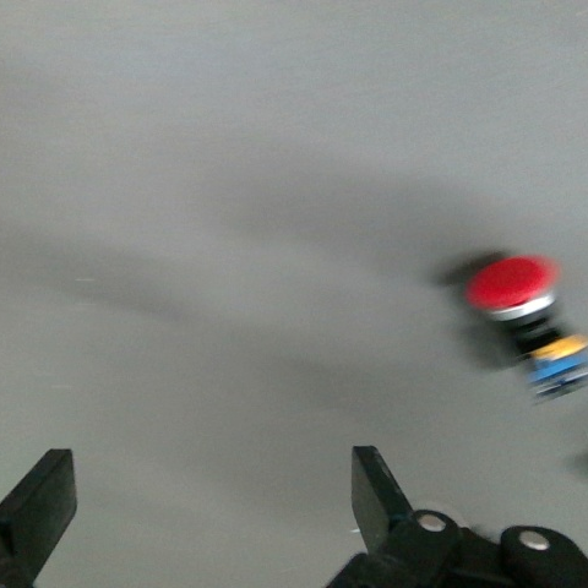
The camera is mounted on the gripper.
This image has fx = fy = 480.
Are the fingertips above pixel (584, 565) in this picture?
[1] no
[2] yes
[2] yes
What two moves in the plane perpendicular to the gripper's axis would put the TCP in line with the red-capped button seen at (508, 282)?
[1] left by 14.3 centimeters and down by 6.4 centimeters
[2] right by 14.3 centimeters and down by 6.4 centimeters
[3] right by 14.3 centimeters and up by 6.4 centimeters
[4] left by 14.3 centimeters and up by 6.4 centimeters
[3] right by 14.3 centimeters and up by 6.4 centimeters
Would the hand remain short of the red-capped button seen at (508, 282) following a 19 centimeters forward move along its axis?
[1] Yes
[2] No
[2] No
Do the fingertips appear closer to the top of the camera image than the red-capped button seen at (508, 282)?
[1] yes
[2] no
[2] no
